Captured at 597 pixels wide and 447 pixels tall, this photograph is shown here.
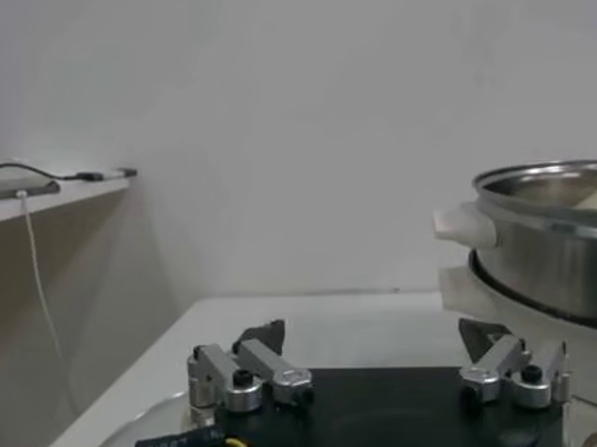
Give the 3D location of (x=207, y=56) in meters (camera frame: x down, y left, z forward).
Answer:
(-0.255, 0.137, 0.685)

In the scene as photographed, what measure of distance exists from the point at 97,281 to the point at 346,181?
1.588 ft

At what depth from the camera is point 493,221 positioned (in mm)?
316

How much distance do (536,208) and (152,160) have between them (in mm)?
622

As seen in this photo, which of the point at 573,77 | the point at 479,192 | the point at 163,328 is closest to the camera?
the point at 479,192

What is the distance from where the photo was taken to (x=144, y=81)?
716 mm

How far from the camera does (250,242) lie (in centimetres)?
74.4

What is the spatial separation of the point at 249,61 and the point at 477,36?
1.102 feet

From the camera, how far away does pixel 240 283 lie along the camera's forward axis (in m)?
0.766

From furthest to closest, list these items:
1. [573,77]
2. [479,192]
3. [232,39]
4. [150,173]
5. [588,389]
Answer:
[150,173], [232,39], [573,77], [479,192], [588,389]

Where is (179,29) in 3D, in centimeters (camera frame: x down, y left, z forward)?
(-29.3, 17.8, 68.5)

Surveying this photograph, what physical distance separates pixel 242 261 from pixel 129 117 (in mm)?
295

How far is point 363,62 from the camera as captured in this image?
25.17 inches

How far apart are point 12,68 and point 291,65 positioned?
45.9 centimetres

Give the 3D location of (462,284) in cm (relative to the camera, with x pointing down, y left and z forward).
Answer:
(5.2, -13.9, 35.6)

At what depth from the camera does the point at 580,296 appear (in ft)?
0.820

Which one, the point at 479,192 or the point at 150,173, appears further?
the point at 150,173

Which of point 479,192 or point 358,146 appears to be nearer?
point 479,192

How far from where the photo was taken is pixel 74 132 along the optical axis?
762 millimetres

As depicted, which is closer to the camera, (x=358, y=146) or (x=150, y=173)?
(x=358, y=146)

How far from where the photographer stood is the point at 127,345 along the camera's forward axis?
84.3 cm

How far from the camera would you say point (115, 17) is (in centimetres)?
70.1

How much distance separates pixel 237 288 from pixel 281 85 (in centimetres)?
34.6
